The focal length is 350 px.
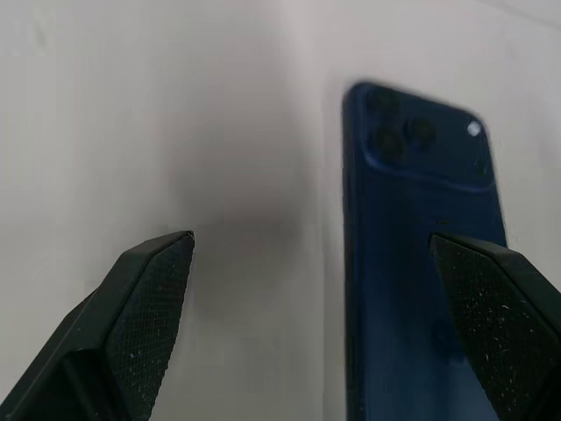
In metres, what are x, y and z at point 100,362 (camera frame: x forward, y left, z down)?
(0.056, 0.030, 0.025)

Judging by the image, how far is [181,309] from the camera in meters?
0.089

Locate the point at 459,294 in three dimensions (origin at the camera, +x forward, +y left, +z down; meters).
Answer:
(0.084, -0.044, 0.020)

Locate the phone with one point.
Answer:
(421, 264)

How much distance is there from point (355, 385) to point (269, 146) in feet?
0.285

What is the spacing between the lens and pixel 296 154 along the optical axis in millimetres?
136

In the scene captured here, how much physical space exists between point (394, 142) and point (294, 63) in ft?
0.175

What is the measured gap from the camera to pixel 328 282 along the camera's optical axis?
121mm

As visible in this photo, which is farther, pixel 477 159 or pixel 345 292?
pixel 477 159

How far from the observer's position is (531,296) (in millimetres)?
63

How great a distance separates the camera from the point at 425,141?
147 millimetres

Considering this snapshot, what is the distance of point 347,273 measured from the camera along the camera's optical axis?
12.1cm

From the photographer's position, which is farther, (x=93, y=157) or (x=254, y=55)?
(x=254, y=55)

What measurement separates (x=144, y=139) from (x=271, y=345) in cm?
7.8

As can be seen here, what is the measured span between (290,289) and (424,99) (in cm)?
10.6

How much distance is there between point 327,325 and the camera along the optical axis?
0.116 m

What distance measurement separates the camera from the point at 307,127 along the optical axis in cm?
14.1

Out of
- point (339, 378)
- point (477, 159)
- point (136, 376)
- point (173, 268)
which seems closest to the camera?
point (136, 376)
